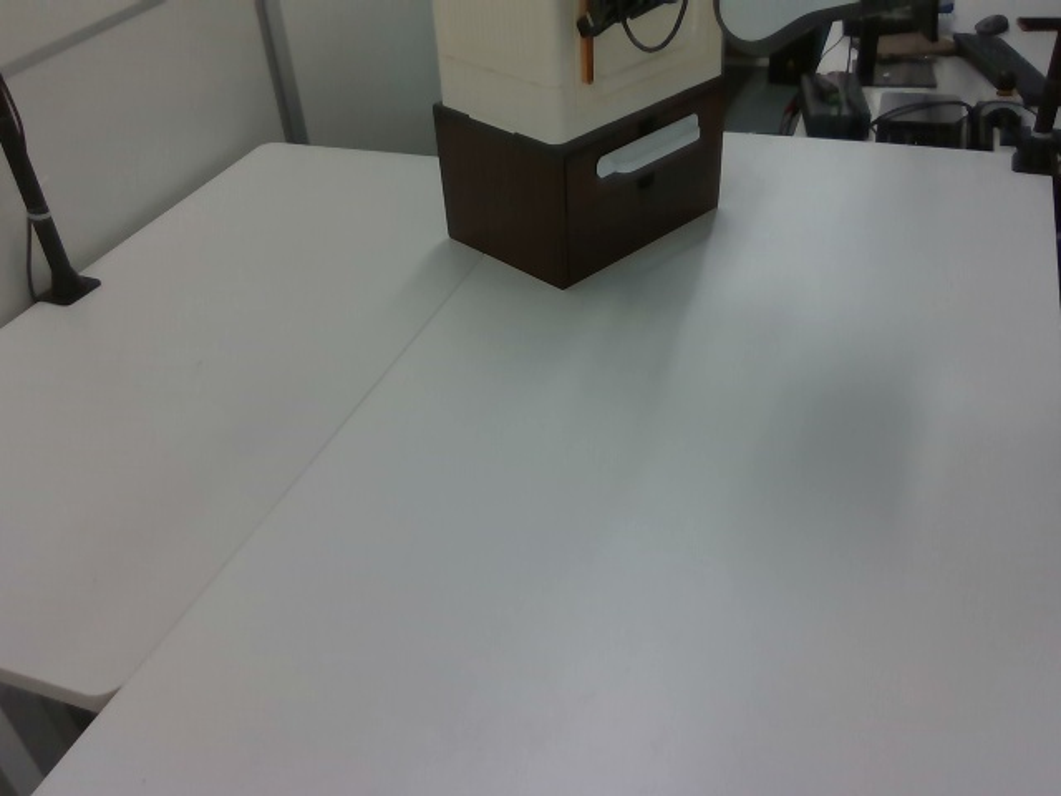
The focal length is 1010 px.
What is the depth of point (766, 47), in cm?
99.8
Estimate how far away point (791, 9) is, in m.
0.958
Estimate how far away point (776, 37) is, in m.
0.983
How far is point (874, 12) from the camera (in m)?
0.931
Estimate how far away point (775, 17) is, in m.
0.967
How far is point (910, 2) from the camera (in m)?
0.911
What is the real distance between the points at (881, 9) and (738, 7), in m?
0.132
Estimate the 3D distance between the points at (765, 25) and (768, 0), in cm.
2.3
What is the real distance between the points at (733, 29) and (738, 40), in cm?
1.3
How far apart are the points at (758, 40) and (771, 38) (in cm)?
1.3
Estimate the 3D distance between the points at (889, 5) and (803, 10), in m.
0.078
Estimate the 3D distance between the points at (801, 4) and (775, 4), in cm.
2.5
